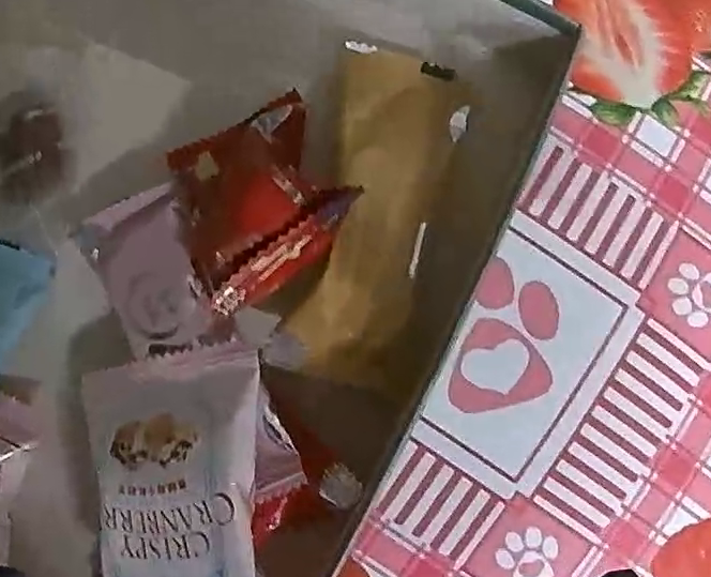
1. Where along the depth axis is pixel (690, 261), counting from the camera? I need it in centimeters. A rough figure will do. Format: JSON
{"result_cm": 18}
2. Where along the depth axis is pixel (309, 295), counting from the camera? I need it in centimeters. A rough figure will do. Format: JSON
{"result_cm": 17}
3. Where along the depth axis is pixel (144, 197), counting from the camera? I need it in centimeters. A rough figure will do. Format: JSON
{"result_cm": 19}
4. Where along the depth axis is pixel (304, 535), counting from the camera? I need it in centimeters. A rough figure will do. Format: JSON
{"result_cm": 17}
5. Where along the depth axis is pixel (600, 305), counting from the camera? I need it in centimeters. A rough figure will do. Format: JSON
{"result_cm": 18}
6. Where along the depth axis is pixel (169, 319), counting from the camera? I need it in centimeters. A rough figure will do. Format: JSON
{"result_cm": 18}
